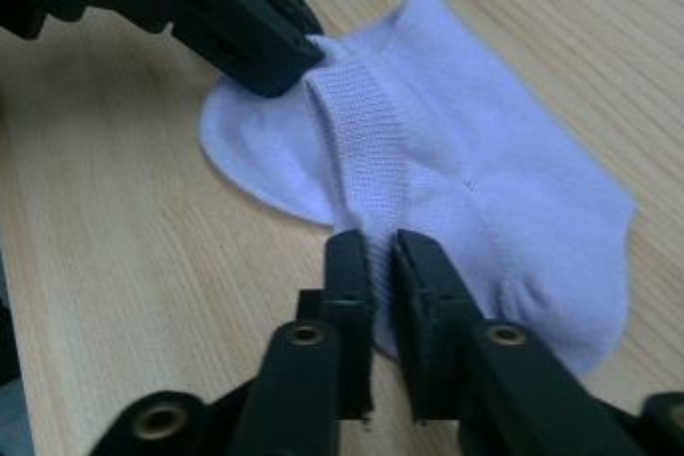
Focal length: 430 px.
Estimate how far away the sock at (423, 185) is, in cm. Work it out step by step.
Real size ≈ 8.1 cm
Edges: (314, 69), (594, 365)
Size in the image = sqrt((594 - 314)^2 + (365 - 69)^2) = 407 px
Depth = focal length * real size / size in the image = 430 * 8.1 / 407 = 8.6 cm
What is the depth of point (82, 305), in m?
0.122
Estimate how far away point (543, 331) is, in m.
0.082
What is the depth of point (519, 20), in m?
0.154
